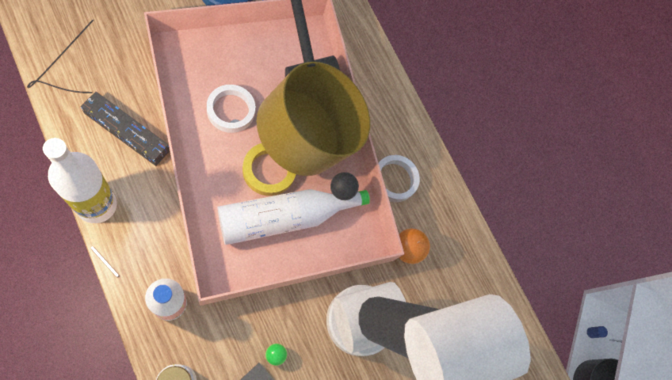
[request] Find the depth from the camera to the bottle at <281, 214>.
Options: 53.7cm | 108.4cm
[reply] 108.4cm
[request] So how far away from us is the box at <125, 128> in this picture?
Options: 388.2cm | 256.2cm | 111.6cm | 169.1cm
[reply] 111.6cm
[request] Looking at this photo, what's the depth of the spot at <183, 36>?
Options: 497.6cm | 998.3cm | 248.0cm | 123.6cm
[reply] 123.6cm
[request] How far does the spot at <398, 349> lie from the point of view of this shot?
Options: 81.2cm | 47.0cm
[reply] 81.2cm
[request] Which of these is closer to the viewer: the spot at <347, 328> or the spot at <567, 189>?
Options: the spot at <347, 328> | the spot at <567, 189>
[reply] the spot at <347, 328>
